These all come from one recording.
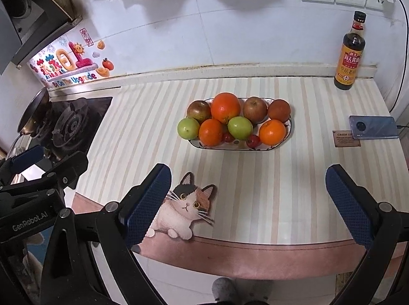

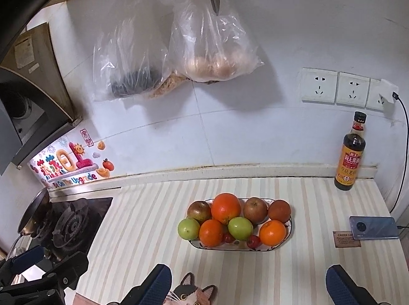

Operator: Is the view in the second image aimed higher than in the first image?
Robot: yes
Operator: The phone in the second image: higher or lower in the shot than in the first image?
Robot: lower
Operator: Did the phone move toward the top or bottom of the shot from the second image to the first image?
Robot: top
